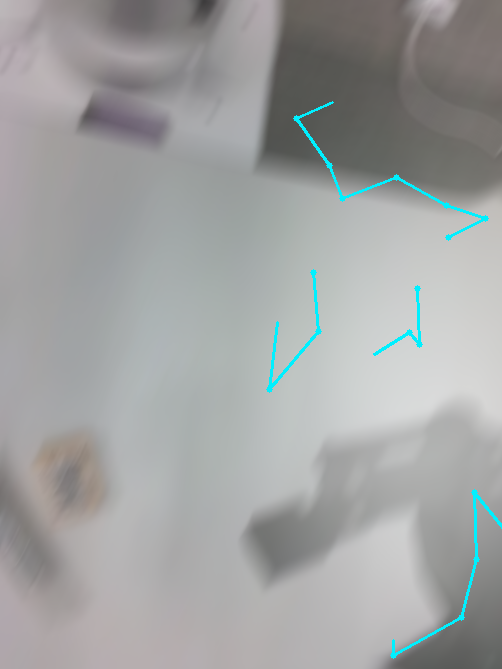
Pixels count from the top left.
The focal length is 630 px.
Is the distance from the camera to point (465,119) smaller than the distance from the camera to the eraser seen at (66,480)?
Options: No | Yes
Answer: No
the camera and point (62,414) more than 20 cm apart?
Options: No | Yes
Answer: Yes
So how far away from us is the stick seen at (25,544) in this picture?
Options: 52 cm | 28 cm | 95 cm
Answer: 28 cm
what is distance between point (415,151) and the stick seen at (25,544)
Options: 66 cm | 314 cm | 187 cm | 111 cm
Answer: 111 cm
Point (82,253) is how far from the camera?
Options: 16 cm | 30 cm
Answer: 30 cm
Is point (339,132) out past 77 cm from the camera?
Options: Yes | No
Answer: Yes
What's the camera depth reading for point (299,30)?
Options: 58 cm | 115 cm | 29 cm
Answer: 115 cm
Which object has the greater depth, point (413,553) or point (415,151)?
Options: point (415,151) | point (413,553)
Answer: point (415,151)
